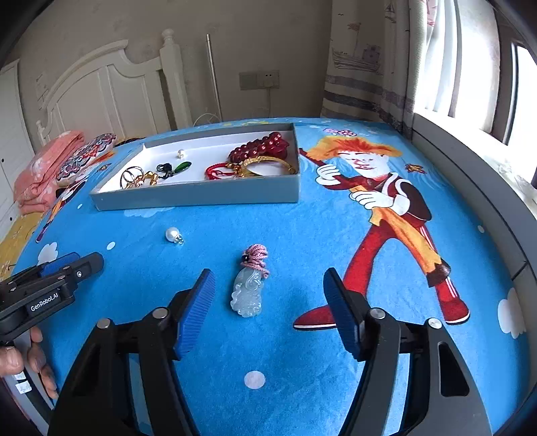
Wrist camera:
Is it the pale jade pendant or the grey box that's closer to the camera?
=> pale jade pendant
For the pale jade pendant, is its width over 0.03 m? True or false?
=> False.
